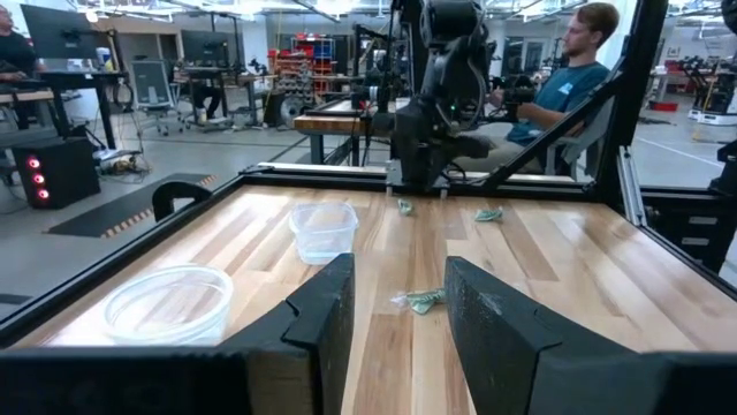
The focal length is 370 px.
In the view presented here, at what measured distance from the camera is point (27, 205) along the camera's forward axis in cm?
283.7

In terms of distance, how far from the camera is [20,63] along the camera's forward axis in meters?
2.948

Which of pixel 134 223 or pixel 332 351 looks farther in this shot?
pixel 134 223

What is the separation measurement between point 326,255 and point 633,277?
1.291ft

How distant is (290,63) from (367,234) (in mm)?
4228

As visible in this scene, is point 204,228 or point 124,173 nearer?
point 204,228

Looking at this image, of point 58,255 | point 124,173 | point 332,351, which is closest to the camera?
point 332,351

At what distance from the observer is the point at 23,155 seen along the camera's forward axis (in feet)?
8.712

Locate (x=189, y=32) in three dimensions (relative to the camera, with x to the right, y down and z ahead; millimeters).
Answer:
(-2188, -2139, 4444)

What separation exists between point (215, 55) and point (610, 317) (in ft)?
16.835

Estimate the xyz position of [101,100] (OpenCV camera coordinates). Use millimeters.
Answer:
(-2578, -1052, 3528)

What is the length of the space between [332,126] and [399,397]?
1.177 metres

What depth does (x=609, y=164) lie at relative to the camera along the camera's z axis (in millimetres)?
725

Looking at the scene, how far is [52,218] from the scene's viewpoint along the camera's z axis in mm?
2638

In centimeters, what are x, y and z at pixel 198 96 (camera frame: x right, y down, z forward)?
(-217.5, -144.2, 466.6)

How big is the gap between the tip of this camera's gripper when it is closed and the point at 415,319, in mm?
292

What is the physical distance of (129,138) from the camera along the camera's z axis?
426.5cm

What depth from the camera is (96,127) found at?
148.68 inches

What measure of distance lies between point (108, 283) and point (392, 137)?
1.421ft

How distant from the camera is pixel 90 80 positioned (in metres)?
3.271

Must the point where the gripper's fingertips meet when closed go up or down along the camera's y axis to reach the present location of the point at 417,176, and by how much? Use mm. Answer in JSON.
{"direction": "up", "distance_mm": 86}

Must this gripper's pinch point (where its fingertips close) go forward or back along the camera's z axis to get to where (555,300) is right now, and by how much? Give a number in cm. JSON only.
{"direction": "forward", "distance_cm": 31.1}

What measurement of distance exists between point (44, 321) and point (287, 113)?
14.304 ft

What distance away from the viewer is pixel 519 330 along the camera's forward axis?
6.4 centimetres

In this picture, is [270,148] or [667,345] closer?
[667,345]

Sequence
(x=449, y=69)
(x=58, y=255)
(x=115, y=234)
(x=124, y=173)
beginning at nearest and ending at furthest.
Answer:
(x=449, y=69), (x=58, y=255), (x=115, y=234), (x=124, y=173)

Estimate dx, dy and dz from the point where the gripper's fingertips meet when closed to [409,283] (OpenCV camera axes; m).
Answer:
(0.036, 0.068, 0.342)
